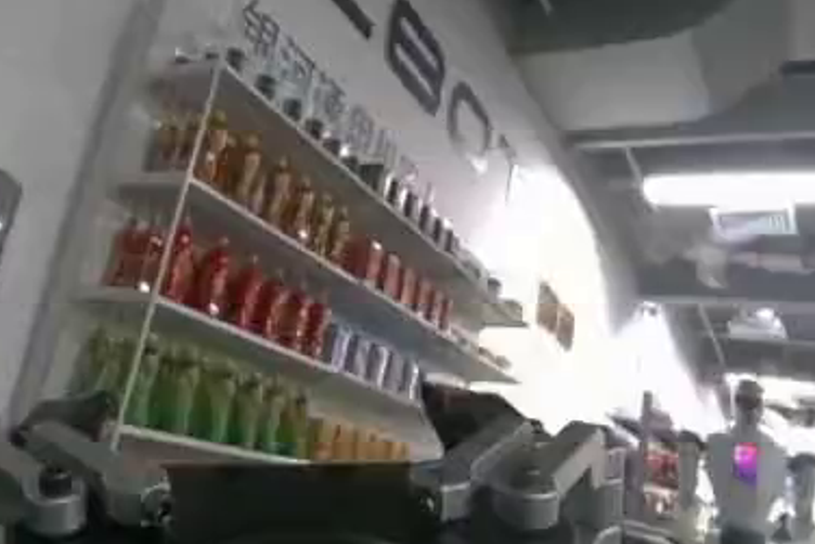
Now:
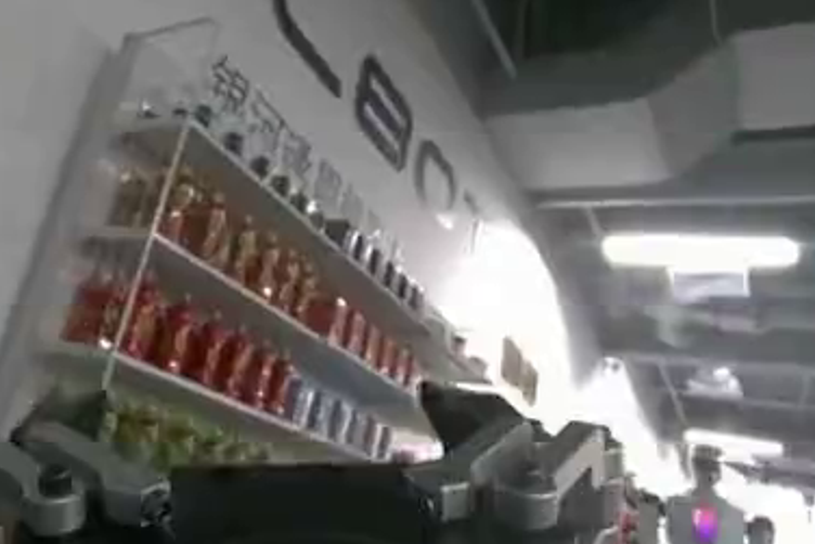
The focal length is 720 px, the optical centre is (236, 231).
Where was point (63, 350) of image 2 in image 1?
[105, 294]
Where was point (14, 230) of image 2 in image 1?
[52, 179]
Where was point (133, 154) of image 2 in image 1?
[166, 100]
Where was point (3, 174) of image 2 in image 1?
[39, 123]
